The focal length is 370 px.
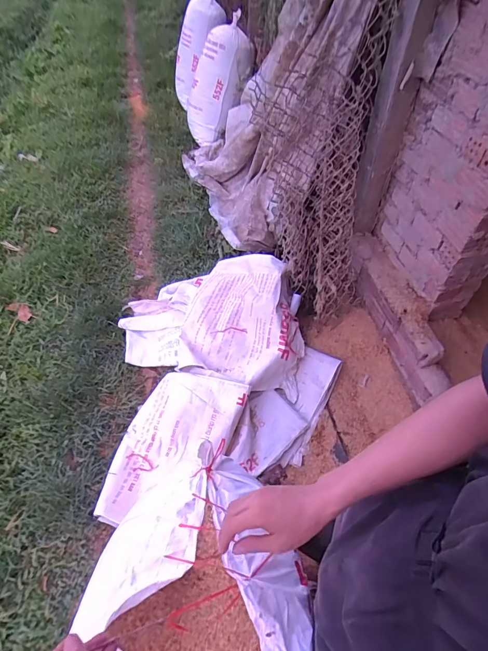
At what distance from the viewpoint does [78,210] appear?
7.715 feet

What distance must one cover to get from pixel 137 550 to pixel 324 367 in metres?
1.160

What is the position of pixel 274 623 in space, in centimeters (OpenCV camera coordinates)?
(4.4, 43.5, 53.6)

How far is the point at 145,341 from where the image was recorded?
1.810m

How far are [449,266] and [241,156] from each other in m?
1.383

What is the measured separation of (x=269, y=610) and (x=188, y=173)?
2.528 metres

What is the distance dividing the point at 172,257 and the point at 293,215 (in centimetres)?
90.3

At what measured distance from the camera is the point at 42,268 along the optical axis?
2.020 metres

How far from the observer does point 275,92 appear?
1.195 m

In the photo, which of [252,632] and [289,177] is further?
[289,177]

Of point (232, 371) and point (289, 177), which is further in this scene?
point (232, 371)

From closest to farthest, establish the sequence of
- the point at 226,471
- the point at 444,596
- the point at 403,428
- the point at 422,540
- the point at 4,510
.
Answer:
the point at 444,596
the point at 422,540
the point at 403,428
the point at 226,471
the point at 4,510

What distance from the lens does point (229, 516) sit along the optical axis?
48.7cm

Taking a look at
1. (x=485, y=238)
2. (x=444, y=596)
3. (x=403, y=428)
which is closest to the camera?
(x=444, y=596)

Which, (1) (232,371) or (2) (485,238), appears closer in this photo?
(2) (485,238)

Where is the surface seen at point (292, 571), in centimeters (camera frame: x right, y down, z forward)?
(8.1, 41.1, 61.2)

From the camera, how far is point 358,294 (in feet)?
5.769

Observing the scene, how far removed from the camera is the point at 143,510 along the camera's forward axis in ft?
2.174

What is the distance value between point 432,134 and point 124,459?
1.593 meters

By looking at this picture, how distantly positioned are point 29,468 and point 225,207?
173.3 centimetres

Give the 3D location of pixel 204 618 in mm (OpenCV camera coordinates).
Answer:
(-62, 456, 571)

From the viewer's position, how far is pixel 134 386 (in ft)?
5.476

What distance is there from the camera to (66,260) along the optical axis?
2.057 meters
